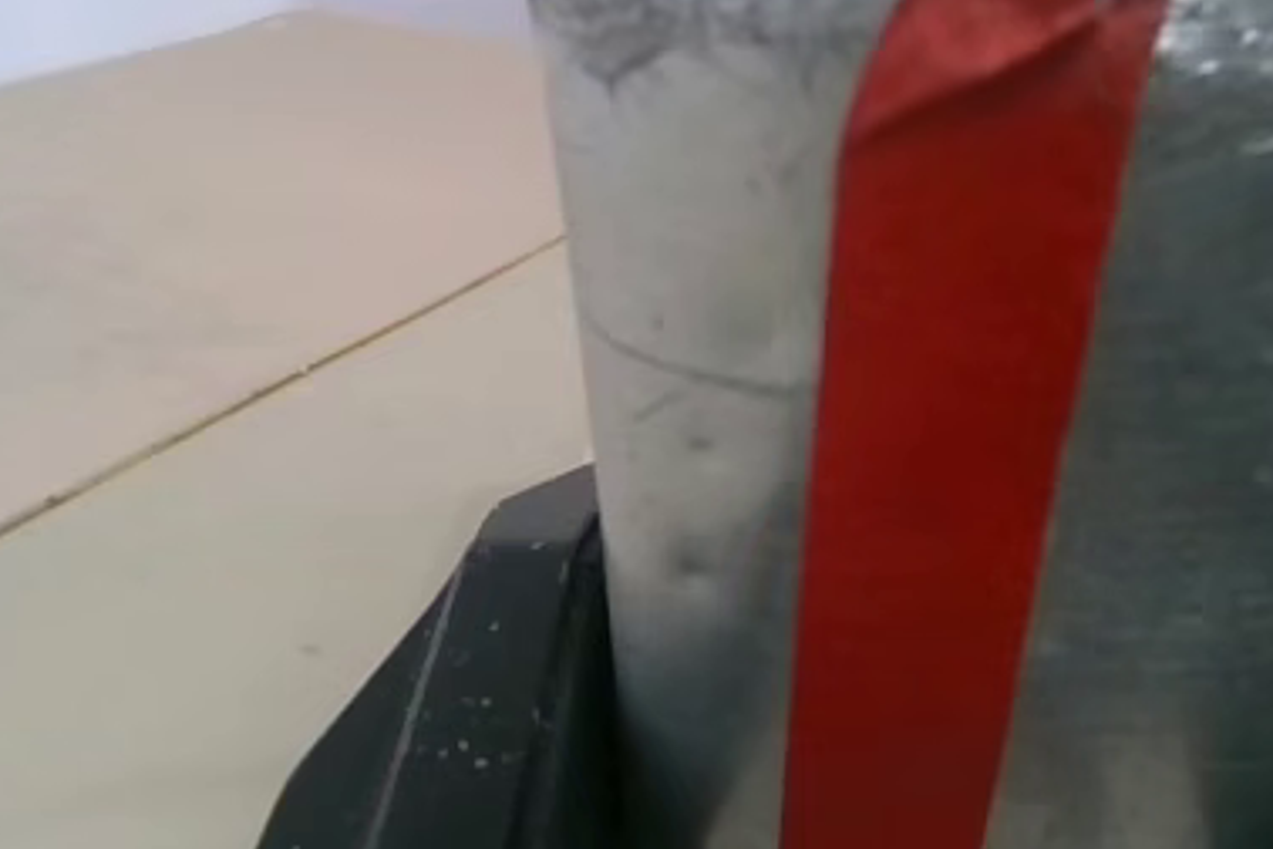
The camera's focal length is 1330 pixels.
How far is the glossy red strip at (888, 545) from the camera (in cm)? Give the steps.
True size ≈ 1.0 cm
Edge pixels: (806, 528), (1036, 576)
Size in the image = √((1036 − 806)² + (576 − 528)²) = 235 px
Depth = focal length × true size / size in the image = 1330 × 1.0 / 235 = 5.7 cm
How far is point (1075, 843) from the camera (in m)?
0.065
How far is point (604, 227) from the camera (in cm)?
6.1
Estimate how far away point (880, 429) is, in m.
0.056
